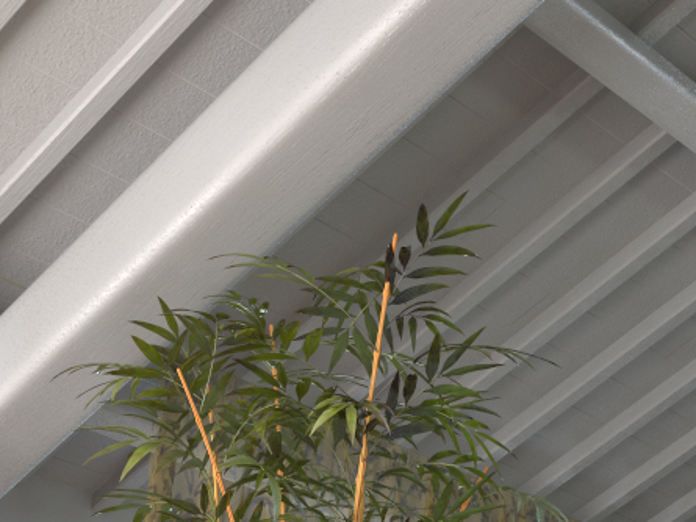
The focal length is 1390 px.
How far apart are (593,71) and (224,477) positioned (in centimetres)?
600

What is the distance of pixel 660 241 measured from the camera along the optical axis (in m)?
5.09

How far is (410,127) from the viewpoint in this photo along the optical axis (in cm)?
433

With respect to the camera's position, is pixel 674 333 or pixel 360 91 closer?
pixel 360 91

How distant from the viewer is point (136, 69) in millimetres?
3868

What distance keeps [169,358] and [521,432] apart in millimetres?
2657

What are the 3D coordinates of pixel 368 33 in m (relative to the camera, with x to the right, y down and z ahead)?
(0.05, -0.56, 3.38)

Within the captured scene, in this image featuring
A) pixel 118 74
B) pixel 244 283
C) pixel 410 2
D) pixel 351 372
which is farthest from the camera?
pixel 351 372

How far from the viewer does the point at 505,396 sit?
5647 millimetres

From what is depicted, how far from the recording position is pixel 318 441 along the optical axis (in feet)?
12.0

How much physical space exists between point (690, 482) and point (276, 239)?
135 inches

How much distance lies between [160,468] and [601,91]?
2.08 meters

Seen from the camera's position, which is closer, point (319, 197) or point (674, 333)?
point (319, 197)

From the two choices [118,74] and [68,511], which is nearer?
[118,74]

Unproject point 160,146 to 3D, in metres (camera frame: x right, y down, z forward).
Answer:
(-0.57, -0.35, 4.18)

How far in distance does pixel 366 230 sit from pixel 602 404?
167 cm

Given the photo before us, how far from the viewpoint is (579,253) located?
202 inches

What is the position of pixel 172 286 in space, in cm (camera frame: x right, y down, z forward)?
(-48, 7, 379)

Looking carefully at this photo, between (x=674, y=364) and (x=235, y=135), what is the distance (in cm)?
283

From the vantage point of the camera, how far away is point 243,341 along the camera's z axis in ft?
10.5

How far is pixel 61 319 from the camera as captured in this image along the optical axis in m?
3.86

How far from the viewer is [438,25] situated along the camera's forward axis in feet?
11.1

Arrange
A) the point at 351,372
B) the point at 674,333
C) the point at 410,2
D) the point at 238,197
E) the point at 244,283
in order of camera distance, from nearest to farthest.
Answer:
the point at 410,2, the point at 238,197, the point at 244,283, the point at 351,372, the point at 674,333
